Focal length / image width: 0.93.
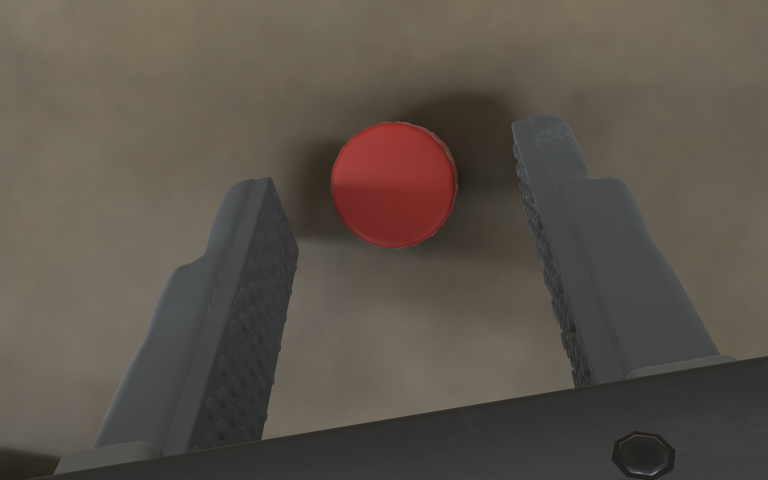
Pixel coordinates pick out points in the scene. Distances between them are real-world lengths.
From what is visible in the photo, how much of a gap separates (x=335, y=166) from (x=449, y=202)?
0.024 m

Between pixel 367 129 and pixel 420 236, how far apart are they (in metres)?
0.024

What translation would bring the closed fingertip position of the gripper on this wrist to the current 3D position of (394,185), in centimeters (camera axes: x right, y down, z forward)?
(-0.1, 0.0, -0.7)

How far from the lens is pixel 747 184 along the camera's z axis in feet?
0.507

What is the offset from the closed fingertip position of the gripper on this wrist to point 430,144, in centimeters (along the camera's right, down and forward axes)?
(0.6, -0.8, -0.9)

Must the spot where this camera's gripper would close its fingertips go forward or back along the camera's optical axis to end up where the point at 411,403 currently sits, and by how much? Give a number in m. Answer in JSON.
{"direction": "forward", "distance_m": 0.019}

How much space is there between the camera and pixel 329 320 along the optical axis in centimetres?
17.1

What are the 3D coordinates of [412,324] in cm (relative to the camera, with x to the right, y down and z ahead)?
(0.7, 2.0, 16.8)

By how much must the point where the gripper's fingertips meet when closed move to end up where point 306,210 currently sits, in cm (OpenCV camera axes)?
(-2.1, 0.4, 1.5)

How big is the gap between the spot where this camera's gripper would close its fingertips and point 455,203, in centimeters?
1.7

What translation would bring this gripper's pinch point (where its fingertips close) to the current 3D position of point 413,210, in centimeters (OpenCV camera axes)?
(0.3, 0.5, -0.6)

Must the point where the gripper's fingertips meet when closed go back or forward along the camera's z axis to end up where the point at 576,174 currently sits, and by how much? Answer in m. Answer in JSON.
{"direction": "back", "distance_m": 0.032}

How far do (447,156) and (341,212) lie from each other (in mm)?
24

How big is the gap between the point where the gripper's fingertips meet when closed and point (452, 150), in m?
0.018

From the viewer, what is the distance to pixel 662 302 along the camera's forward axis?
0.292ft

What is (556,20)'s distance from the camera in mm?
154

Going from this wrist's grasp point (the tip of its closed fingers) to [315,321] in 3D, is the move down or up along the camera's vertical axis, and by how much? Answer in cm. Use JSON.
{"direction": "down", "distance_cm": 3.0}

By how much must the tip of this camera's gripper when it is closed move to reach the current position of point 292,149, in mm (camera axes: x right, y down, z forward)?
(-24, -10, 13)

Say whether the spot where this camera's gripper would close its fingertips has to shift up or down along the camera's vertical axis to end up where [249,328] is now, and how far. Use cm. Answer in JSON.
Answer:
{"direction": "down", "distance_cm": 2.5}

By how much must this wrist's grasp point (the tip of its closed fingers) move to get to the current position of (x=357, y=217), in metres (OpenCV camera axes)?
(-0.009, 0.006, -0.005)
